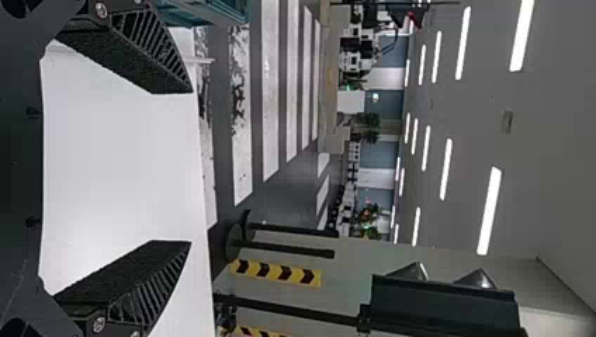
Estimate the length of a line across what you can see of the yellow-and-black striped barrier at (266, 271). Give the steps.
Physical size ~ 78.4 cm
Edge pixels: (230, 266), (321, 279)
Apparent size = sqrt((321 - 230)**2 + (279 - 266)**2) = 92 px
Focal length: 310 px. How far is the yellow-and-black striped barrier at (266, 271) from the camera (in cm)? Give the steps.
Depth = focal length * physical size / apparent size = 310 * 78.4 / 92 = 264.2 cm
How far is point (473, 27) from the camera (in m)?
5.14
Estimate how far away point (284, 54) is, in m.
3.75
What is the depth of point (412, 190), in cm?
986.1
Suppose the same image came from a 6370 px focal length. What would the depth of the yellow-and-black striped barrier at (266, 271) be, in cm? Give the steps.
Depth = focal length * physical size / apparent size = 6370 * 78.4 / 92 = 5428.3 cm
